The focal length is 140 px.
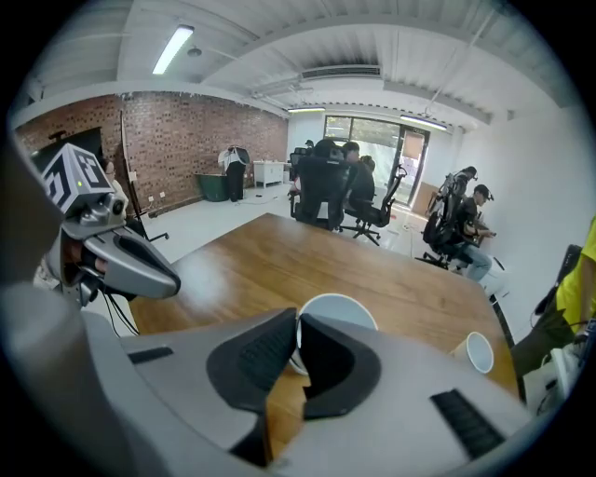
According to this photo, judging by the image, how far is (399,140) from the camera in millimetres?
3163

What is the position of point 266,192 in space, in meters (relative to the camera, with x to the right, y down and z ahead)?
(-0.829, -1.181, 3.655)

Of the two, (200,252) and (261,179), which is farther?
(261,179)

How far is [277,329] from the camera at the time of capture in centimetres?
8.2

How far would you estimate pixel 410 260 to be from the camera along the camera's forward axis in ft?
1.352

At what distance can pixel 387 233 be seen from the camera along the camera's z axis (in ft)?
6.978

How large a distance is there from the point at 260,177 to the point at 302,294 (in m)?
4.206

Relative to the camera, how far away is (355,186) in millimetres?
1476

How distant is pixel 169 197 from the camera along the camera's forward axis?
225.1cm

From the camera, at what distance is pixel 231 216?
2.294m

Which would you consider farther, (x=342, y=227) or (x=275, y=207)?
(x=275, y=207)

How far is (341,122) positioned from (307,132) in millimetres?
1197

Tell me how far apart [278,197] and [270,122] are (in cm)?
266.5

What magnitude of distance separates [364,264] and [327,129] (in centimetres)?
520.8

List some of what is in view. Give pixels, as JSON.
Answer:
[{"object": "held cup", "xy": [345, 313]}]

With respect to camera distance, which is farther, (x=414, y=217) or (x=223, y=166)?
(x=414, y=217)

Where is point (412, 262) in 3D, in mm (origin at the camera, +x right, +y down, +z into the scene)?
(398, 91, 404)

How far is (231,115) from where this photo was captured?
103.85 inches
